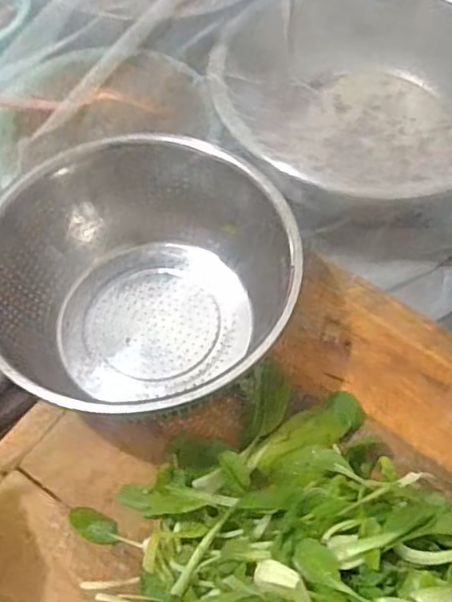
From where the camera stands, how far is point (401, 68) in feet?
2.858

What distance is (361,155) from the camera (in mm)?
825

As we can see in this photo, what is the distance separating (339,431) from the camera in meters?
0.573

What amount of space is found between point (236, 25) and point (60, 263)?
391 millimetres

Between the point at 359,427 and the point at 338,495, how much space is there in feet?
0.391

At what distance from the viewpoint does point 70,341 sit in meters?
0.642

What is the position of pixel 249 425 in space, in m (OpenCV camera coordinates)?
(0.024, 0.123, 0.570)

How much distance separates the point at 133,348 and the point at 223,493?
194 mm

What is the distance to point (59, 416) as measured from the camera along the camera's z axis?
0.596m

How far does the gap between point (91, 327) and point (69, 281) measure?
61mm

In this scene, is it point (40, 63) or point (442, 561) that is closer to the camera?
point (442, 561)

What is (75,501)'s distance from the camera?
0.549 m

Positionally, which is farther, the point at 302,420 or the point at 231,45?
the point at 231,45

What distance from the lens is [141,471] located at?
56.6 cm

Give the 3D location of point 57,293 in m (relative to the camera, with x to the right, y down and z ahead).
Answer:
(-0.183, -0.004, 0.668)

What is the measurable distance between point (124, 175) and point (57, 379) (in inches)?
8.79

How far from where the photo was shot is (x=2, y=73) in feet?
2.652

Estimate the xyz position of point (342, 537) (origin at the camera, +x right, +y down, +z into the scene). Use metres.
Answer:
(0.093, 0.189, 0.443)

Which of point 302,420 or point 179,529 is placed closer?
point 179,529

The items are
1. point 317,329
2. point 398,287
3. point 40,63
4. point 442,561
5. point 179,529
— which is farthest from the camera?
point 40,63

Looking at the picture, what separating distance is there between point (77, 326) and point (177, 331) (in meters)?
0.108

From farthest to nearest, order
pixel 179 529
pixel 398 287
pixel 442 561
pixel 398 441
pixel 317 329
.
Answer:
pixel 398 287
pixel 317 329
pixel 398 441
pixel 179 529
pixel 442 561

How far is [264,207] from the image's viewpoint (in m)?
0.585
